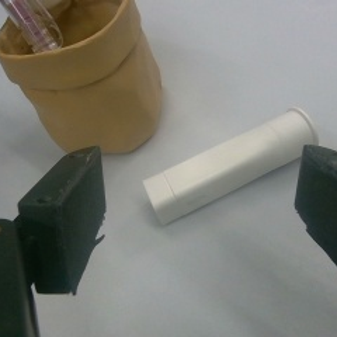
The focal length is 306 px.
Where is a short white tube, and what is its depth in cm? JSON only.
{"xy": [229, 164], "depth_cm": 14.8}
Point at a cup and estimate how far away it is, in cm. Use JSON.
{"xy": [93, 91], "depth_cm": 14.6}
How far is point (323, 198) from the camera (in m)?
0.087
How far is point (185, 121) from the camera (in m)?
0.198
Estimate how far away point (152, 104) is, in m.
0.179
